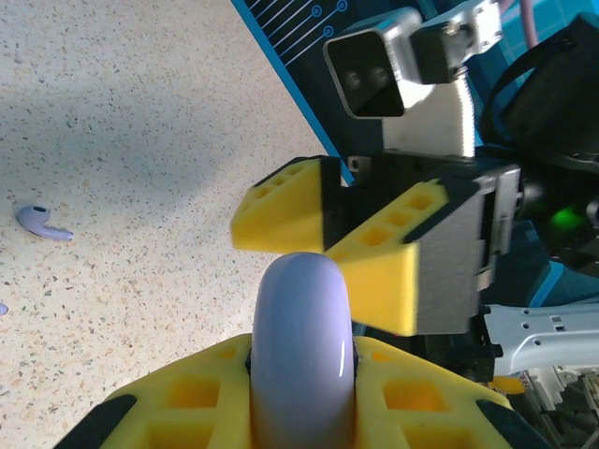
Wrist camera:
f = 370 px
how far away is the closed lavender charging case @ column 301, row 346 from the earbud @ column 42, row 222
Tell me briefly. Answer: Estimated: 223 millimeters.
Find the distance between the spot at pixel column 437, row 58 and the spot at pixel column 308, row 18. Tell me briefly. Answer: ~531 millimeters
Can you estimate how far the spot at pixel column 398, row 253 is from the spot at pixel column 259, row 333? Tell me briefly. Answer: Straight line: 61 millimeters.
